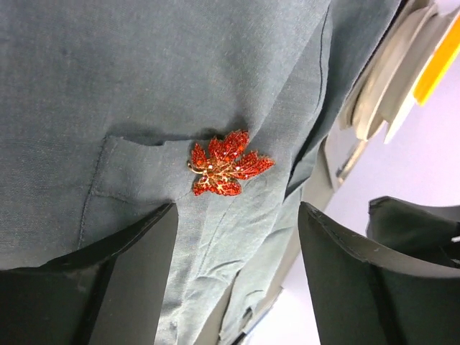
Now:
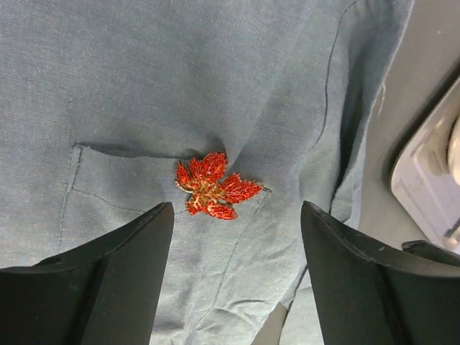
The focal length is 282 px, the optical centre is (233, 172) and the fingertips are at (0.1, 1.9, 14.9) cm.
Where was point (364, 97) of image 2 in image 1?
[343, 71]
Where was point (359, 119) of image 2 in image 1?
[335, 91]
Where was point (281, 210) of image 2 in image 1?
[277, 180]
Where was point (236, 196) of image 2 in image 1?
[250, 173]
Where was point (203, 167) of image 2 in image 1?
[223, 147]
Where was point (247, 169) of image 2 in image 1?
[259, 145]
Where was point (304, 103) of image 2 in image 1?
[305, 77]
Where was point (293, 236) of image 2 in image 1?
[279, 201]
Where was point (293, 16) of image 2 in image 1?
out of view
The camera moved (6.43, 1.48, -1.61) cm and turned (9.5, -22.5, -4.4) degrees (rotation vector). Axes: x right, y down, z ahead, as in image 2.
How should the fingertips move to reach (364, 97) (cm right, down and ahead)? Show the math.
In image 1: (343, 71)
Lens distortion: small
With the camera's turn undone = (343, 71) rotated by (-9.5, 22.5, 4.4) degrees = (501, 116)
Disparity in x = 501 - 364 = 137 px
Pixels from centre = 501 - 233 = 268 px
Depth = (focal length * move right - pixels from centre * move ahead) / disparity = (282 * 6.43 - 268 * (-1.61)) / 137 = (1813.26 - (-431.48)) / 137 = 2244.74 / 137 = 16.4 cm
Right of the camera = (x - centre x) * depth / focal length = (364 - 233) * 16.4 / 282 = 7.6 cm
Down from the camera = (y - centre y) * depth / focal length = (97 - 172) * 16.4 / 282 = -4.4 cm
From the fingertips = (right, down, depth) - fingertips = (7.6, -4.4, 16.4) - (0.1, 1.9, 14.9) = (7.5, -6.3, 1.5) cm
Between the fingers? no
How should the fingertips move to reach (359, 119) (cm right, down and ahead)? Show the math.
In image 1: (335, 91)
Lens distortion: small
With the camera's turn undone = (335, 91) rotated by (-9.5, 22.5, 4.4) degrees = (489, 140)
Disparity in x = 489 - 359 = 130 px
Pixels from centre = 489 - 233 = 256 px
Depth = (focal length * move right - pixels from centre * move ahead) / disparity = (282 * 6.43 - 256 * (-1.61)) / 130 = (1813.26 - (-412.16)) / 130 = 2225.42 / 130 = 17.1 cm
Right of the camera = (x - centre x) * depth / focal length = (359 - 233) * 17.1 / 282 = 7.6 cm
Down from the camera = (y - centre y) * depth / focal length = (119 - 172) * 17.1 / 282 = -3.2 cm
From the fingertips = (right, down, depth) - fingertips = (7.6, -3.2, 17.1) - (0.1, 1.9, 14.9) = (7.5, -5.1, 2.2) cm
Between the fingers? no
